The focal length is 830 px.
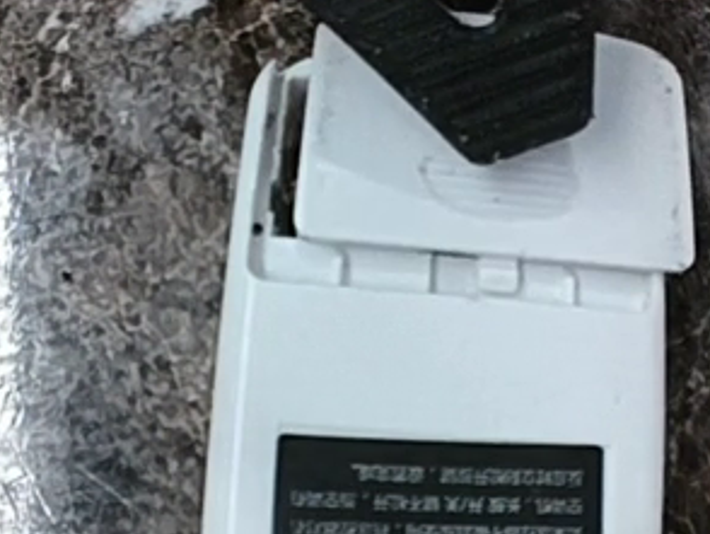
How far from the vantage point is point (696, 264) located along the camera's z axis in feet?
0.377

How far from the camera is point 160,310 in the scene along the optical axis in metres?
0.115

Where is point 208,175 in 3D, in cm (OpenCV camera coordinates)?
(-2.2, -1.4, 12.2)

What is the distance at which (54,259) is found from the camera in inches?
4.66

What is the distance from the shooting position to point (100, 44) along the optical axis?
5.12 inches

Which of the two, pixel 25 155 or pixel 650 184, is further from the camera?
pixel 25 155

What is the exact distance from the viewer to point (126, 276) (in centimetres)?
11.7

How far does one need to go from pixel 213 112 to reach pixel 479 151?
0.050m

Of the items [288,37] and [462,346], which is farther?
[288,37]

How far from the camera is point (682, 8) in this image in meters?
0.129

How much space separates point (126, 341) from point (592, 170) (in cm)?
6.7

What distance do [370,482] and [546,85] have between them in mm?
47

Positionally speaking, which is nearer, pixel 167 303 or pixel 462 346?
pixel 462 346

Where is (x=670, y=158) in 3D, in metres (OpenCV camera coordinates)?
(0.039, -0.014, 0.098)

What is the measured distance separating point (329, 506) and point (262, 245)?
0.100 feet

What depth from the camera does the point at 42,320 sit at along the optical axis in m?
0.116

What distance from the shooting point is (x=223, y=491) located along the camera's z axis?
8.7cm

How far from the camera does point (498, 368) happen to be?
0.092 metres

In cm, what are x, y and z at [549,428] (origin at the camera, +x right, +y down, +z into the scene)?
(2.2, 1.8, 9.0)

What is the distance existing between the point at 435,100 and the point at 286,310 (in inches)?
1.13

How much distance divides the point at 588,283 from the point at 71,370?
2.82 inches
